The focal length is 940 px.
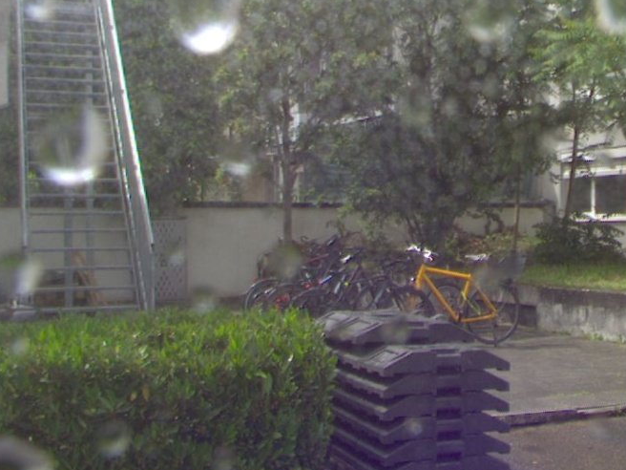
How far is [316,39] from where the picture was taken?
14.0 meters

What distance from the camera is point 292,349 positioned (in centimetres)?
458

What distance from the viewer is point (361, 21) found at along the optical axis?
14.0 m

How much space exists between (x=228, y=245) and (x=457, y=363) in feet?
43.0

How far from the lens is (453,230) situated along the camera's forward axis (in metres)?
18.3

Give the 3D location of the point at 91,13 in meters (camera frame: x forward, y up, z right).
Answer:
(13.88, 3.10, -3.21)

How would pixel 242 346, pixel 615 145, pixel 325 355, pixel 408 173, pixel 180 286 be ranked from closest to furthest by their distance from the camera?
1. pixel 242 346
2. pixel 325 355
3. pixel 408 173
4. pixel 180 286
5. pixel 615 145

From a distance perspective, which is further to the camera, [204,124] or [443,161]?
[204,124]

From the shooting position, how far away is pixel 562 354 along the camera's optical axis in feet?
32.7

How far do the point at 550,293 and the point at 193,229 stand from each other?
7948 millimetres

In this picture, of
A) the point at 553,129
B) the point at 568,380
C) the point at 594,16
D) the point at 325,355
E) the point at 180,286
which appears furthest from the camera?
the point at 180,286

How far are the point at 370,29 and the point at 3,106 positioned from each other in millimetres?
4977

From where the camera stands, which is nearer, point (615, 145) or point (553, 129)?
point (553, 129)

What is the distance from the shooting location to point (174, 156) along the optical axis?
17.0 meters

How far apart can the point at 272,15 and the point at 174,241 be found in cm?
568

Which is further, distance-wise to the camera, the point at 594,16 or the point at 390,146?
the point at 390,146

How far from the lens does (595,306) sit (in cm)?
1105

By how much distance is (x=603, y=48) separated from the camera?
1168 centimetres

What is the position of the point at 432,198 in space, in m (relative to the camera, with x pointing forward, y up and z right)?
(15.26, 0.58, 1.97)

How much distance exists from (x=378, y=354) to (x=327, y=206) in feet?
43.4

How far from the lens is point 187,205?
1764cm

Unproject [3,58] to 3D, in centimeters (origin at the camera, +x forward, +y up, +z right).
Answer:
(1138, 201, -366)

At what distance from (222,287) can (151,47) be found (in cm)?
445
